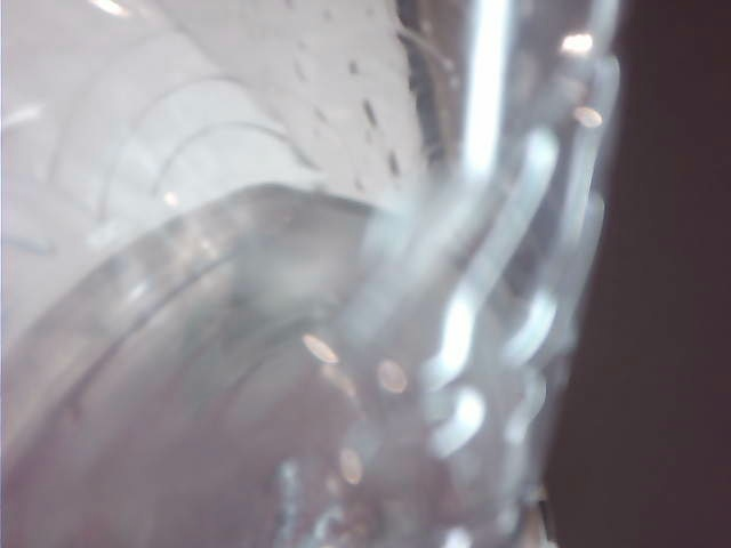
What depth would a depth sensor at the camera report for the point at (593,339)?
58.9 centimetres
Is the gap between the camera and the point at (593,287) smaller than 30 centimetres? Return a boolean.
False
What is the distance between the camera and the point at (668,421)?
57.2 centimetres
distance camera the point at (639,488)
61.0 centimetres
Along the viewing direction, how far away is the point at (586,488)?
64.3 centimetres
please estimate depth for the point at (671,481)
58.8 centimetres
